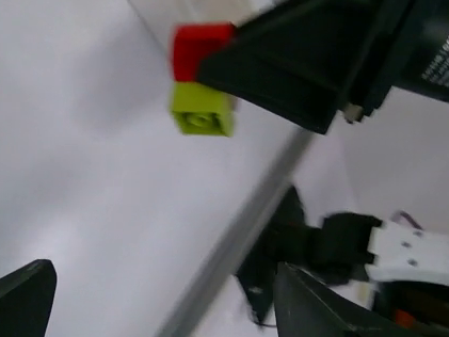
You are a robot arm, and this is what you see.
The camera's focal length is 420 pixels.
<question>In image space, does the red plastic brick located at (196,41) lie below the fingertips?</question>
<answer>No.</answer>
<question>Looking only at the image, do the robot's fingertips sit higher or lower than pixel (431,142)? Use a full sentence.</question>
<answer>The robot's fingertips are lower in the image.</answer>
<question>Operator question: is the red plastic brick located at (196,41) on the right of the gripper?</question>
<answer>Yes.</answer>
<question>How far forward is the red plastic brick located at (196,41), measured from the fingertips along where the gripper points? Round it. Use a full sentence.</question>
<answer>Along the gripper's pointing direction, the red plastic brick located at (196,41) lies ahead of the fingertips by 14 cm.</answer>
